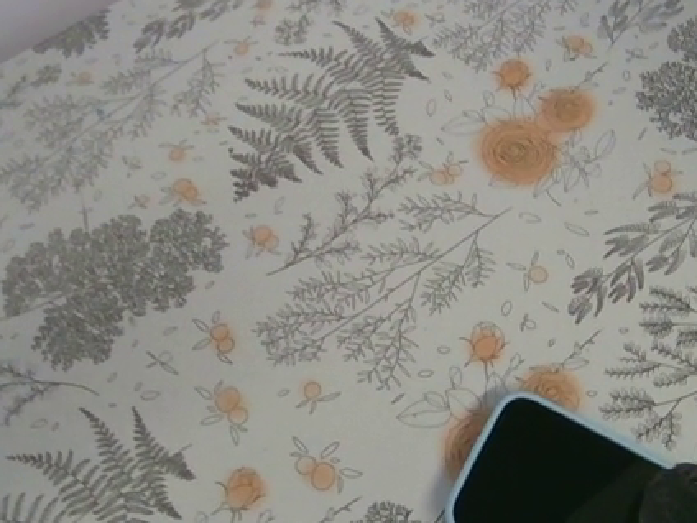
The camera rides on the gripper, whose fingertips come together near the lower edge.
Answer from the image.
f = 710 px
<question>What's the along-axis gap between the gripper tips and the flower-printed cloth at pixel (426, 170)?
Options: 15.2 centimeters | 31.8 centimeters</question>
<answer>31.8 centimeters</answer>
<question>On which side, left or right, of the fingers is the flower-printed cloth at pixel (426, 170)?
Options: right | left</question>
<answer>right</answer>
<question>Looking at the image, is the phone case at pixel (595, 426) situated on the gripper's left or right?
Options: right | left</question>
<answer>right</answer>
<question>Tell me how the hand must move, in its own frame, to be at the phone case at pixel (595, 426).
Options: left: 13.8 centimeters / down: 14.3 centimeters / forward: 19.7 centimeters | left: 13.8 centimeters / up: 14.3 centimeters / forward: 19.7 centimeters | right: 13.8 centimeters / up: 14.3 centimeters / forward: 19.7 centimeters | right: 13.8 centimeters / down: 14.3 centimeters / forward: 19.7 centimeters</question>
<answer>right: 13.8 centimeters / down: 14.3 centimeters / forward: 19.7 centimeters</answer>
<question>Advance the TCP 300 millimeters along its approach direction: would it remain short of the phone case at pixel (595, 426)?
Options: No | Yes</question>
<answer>No</answer>
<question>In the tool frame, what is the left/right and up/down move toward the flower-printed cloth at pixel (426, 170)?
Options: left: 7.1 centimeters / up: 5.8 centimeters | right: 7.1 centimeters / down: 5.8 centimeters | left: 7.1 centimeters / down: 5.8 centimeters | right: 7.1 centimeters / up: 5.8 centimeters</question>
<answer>right: 7.1 centimeters / down: 5.8 centimeters</answer>
